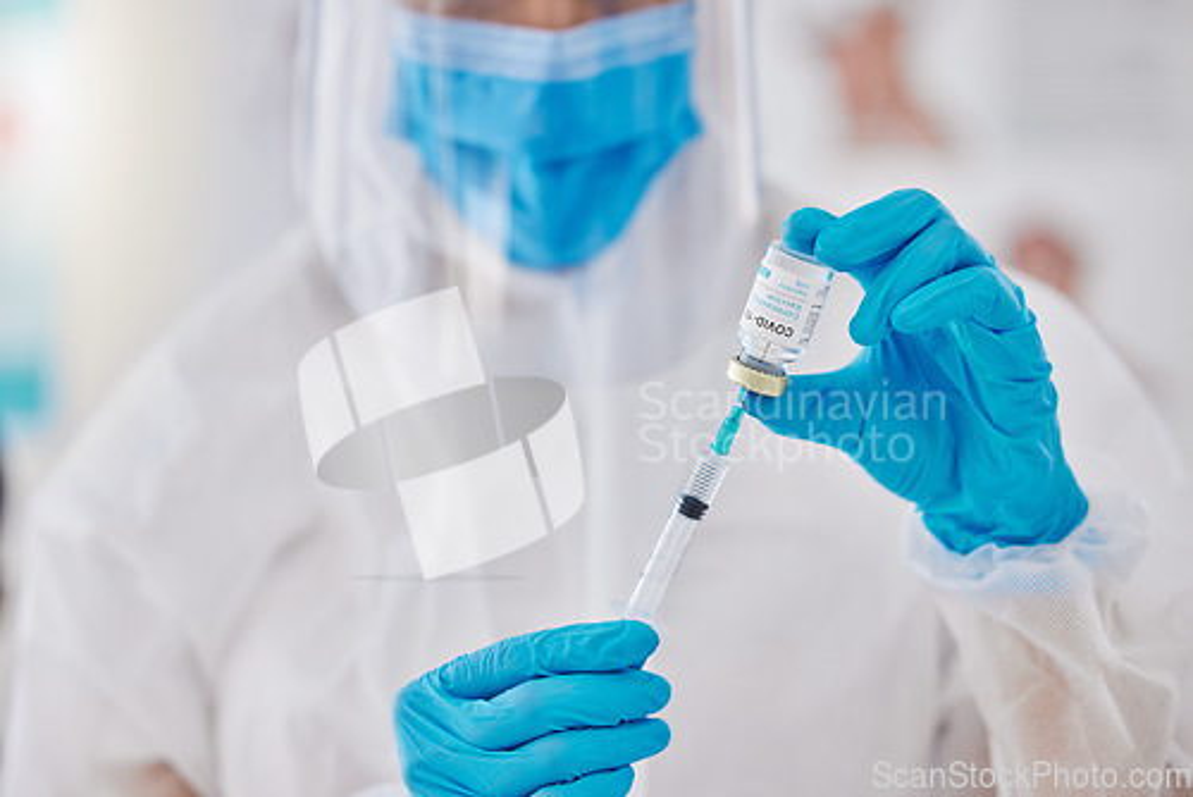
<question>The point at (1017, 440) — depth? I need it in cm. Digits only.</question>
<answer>57.1</answer>
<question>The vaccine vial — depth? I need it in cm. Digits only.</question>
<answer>53.9</answer>
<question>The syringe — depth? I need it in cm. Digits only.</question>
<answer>58.9</answer>
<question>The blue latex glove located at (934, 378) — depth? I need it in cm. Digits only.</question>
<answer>59.1</answer>
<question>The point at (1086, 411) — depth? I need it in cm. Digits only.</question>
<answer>64.8</answer>
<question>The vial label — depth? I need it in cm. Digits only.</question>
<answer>53.8</answer>
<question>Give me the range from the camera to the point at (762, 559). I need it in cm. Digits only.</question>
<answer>65.8</answer>
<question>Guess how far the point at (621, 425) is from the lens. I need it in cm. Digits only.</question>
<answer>65.8</answer>
